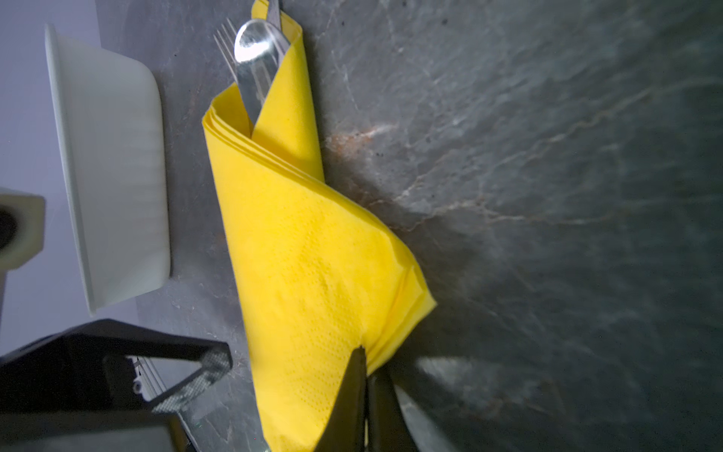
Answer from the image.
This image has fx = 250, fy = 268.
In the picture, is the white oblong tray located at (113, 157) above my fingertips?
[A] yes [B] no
[A] yes
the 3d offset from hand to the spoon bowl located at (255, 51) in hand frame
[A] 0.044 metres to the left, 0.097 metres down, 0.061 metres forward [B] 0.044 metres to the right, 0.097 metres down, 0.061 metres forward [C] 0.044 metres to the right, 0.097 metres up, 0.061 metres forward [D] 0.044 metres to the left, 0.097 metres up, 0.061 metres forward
[D] 0.044 metres to the left, 0.097 metres up, 0.061 metres forward
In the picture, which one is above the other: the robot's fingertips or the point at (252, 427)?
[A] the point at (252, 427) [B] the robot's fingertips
[B] the robot's fingertips
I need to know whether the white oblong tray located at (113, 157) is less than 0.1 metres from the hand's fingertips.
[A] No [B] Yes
[A] No
